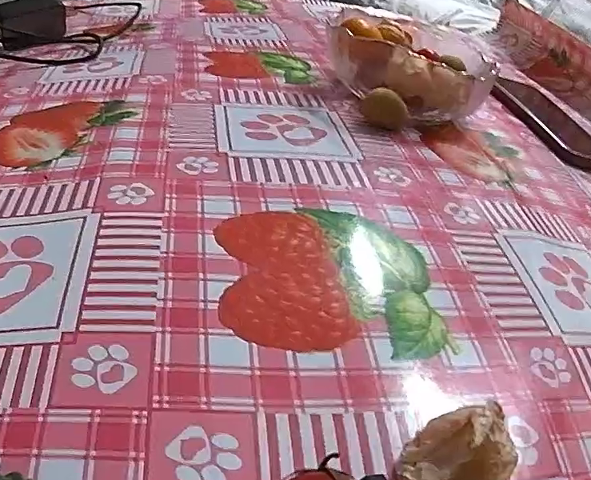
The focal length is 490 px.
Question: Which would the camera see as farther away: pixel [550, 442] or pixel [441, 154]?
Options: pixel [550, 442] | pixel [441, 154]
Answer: pixel [441, 154]

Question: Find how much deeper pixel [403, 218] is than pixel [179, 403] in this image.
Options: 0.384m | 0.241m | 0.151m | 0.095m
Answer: 0.095m

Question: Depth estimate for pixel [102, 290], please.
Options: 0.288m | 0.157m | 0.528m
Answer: 0.157m

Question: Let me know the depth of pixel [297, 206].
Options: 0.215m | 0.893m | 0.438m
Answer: 0.215m

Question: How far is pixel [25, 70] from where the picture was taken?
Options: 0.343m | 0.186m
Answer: 0.343m

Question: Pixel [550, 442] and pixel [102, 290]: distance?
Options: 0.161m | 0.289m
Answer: 0.161m

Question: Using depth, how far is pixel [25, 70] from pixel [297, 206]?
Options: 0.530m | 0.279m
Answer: 0.279m

